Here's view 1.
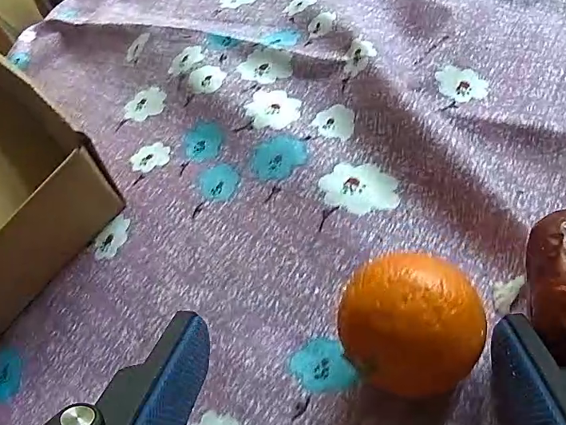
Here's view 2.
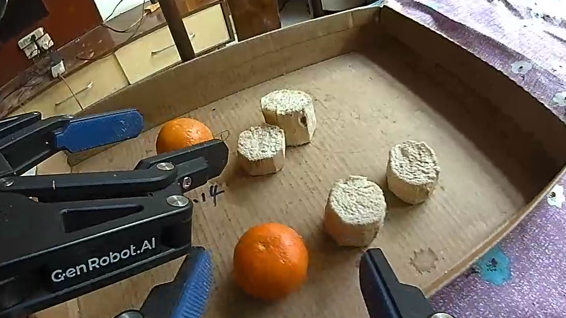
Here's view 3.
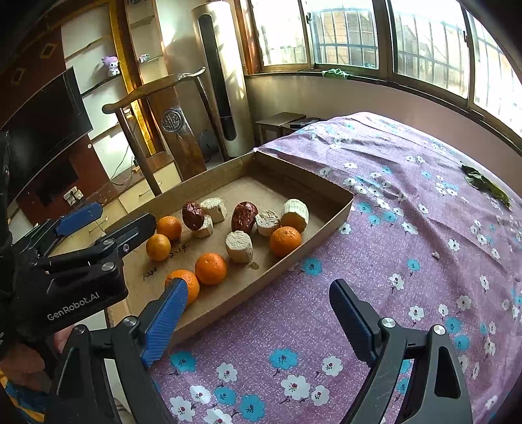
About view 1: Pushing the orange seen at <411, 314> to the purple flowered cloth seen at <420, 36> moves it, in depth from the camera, farther
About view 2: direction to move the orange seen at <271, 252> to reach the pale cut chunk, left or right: right
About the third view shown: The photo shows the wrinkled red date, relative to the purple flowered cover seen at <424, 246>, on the left.
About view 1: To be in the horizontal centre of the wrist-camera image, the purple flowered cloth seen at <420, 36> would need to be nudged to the left.
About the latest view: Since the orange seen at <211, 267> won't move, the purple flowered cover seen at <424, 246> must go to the left in the image to meet it.
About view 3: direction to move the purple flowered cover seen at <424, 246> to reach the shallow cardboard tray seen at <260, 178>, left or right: left
